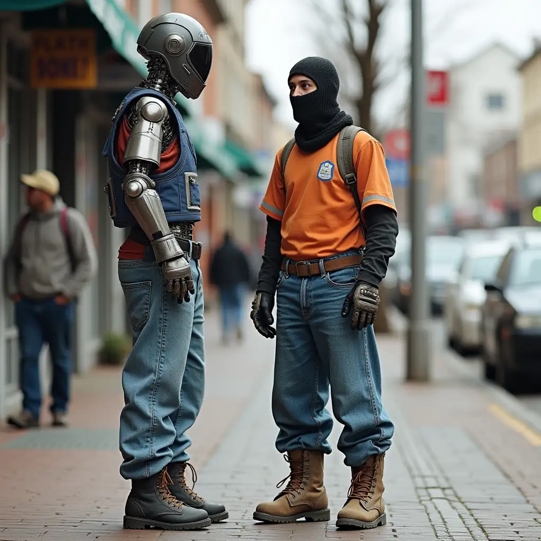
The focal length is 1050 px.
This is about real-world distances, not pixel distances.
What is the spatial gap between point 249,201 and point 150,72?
30272 millimetres

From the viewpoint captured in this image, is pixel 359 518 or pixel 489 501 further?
pixel 489 501

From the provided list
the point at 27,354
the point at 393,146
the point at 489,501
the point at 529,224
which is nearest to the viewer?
the point at 489,501

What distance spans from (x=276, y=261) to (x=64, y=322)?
11.2 ft

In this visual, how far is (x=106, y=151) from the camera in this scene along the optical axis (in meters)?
4.58

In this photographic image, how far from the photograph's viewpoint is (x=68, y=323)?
8.07 meters

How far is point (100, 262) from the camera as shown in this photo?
13.5 m

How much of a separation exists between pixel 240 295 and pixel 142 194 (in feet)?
42.9

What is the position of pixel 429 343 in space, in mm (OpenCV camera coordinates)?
(1762, 804, 11641)

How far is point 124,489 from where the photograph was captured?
5.67 meters

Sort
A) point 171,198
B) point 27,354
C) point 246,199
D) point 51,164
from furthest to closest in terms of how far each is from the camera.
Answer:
1. point 246,199
2. point 51,164
3. point 27,354
4. point 171,198

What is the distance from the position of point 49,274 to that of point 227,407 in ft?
7.56

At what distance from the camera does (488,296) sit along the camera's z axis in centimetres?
1193

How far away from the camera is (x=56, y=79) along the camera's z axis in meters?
9.05

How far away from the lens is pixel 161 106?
444 cm

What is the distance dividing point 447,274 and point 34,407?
16886mm

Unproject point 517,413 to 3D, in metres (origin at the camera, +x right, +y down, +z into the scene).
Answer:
(2.13, 1.24, 9.07)

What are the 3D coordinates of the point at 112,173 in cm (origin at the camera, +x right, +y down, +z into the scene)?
(-69, -42, 457)

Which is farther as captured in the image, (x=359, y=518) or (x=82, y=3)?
(x=82, y=3)

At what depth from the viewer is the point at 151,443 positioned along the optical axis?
4.48 metres

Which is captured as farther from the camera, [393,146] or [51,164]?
[393,146]

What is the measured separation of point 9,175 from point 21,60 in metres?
1.12

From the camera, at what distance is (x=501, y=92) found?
7625 cm
